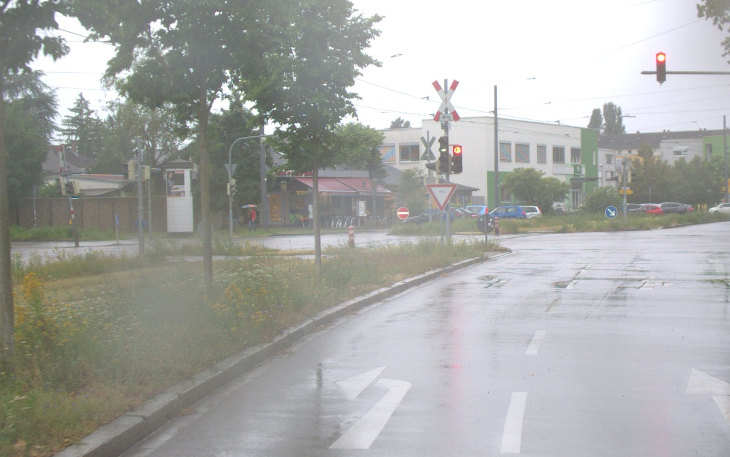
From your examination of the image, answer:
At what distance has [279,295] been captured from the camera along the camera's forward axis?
60.9 feet

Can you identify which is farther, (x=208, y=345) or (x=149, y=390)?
(x=208, y=345)

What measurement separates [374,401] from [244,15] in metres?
7.59

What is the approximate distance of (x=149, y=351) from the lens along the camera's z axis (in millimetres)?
11022

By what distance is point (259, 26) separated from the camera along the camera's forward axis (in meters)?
17.6

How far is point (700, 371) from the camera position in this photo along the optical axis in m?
12.9

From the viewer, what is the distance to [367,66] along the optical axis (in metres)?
24.0

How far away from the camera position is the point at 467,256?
120 feet

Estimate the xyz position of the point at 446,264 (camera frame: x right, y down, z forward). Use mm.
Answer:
(1890, 824, 32538)

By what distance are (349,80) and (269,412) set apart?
13797mm

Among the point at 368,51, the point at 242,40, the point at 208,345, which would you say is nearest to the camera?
the point at 208,345

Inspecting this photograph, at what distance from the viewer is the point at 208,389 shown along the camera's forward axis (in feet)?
36.3

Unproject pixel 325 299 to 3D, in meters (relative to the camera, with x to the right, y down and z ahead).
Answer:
(-0.54, 0.96, 19.22)

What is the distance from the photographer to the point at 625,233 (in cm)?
6779

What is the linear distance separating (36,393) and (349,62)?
14786 millimetres

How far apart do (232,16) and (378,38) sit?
756 centimetres

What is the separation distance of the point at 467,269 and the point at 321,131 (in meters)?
13.2

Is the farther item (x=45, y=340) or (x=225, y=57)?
(x=225, y=57)

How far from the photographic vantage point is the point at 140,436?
882 centimetres

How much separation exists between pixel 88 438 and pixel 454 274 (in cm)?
2309

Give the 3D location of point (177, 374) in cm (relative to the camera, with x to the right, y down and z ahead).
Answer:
(-151, 117, 1125)

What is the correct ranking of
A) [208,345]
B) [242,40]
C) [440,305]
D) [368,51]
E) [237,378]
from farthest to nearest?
[440,305]
[368,51]
[242,40]
[237,378]
[208,345]

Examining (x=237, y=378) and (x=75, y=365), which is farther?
(x=237, y=378)
